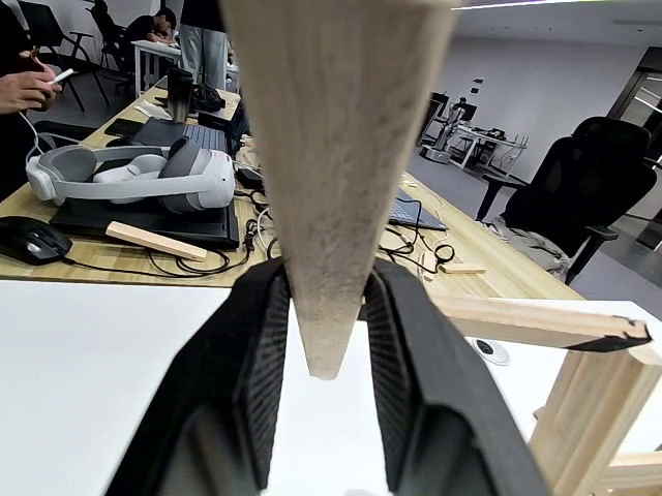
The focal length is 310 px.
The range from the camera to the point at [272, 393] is 7.0 centimeters.
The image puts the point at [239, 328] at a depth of 6.5 centimeters.
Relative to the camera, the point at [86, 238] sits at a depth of 47.9 centimeters.
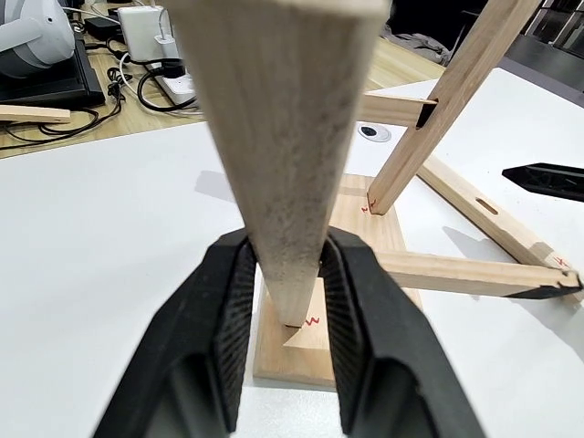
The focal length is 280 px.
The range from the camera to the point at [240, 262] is 7.2 centimeters.
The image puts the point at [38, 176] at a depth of 33.5 centimeters.
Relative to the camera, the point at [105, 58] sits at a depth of 55.7 centimeters.
